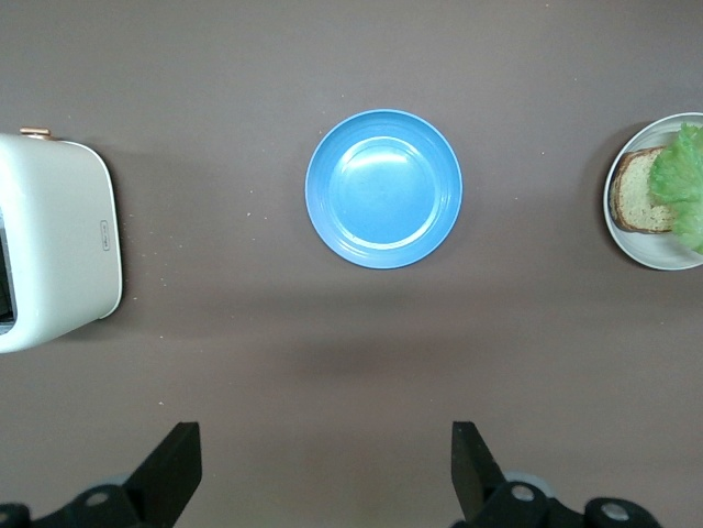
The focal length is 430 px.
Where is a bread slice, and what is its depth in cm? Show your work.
Location: (633, 209)
Edges: (633, 152), (645, 232)
Size in the image = sqrt((645 - 633)^2 + (232 - 152)^2) = 81 px
True size ≈ 10.4 cm
Distance = focal length * true size / size in the image = 430 * 10.4 / 81 = 55.2 cm
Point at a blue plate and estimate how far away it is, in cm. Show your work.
Location: (385, 173)
Edges: (383, 110), (383, 267)
Size in the image = 267 - 110 = 157 px
True size ≈ 20.0 cm
Distance = focal length * true size / size in the image = 430 * 20.0 / 157 = 54.8 cm
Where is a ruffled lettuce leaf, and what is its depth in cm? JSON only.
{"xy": [677, 169], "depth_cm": 52.2}
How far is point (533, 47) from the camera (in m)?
0.534
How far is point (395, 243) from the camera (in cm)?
56.9
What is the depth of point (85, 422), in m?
0.623
